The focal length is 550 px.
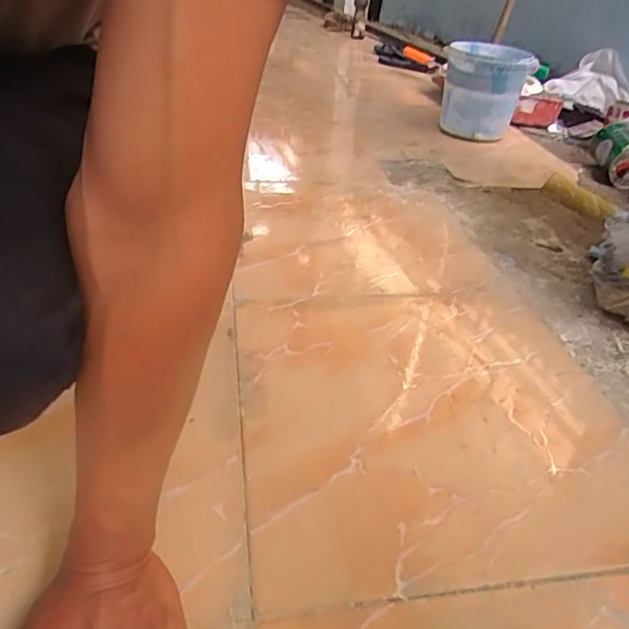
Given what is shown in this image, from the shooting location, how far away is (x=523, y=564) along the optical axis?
1.408 feet

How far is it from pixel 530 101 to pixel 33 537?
1.60 metres

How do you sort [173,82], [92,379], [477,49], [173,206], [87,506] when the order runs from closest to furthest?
[173,82] → [173,206] → [92,379] → [87,506] → [477,49]

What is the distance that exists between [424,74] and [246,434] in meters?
1.87

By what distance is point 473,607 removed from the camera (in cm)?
39.8

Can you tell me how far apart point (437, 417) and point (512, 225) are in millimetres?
568

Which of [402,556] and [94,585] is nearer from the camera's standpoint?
[94,585]

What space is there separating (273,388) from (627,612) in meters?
0.36

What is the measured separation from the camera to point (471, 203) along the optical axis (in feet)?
3.46

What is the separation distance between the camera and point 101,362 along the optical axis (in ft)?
0.93

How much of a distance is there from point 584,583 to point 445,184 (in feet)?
2.80

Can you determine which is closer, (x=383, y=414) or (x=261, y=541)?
(x=261, y=541)

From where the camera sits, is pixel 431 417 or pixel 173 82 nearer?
pixel 173 82

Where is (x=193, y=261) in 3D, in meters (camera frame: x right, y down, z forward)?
(-0.057, -0.025, 0.258)

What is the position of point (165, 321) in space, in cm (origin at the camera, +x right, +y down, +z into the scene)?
(-7.2, 0.3, 26.6)

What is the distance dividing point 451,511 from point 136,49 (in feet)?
1.36

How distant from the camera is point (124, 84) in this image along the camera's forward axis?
0.21 metres

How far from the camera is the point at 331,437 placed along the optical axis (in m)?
0.53

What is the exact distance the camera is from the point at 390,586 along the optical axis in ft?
1.34

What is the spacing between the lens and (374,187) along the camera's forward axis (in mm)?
1066

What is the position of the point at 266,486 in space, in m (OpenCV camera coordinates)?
(-0.041, 0.149, 0.474)

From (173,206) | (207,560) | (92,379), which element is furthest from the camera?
(207,560)

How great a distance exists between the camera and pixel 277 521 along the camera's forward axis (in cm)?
44.7
